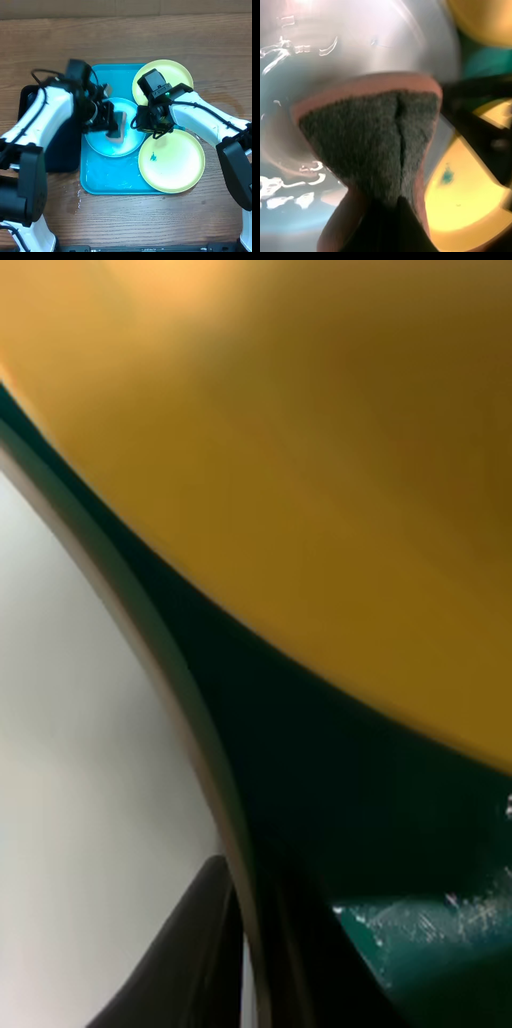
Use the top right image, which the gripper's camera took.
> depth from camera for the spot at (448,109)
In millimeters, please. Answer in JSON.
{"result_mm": 163}
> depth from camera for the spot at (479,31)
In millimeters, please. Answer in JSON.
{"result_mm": 166}
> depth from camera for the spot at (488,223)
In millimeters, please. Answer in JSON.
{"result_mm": 288}
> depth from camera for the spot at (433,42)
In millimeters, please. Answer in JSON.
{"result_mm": 155}
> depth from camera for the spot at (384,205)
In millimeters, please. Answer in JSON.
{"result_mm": 82}
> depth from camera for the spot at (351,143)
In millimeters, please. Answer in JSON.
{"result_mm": 88}
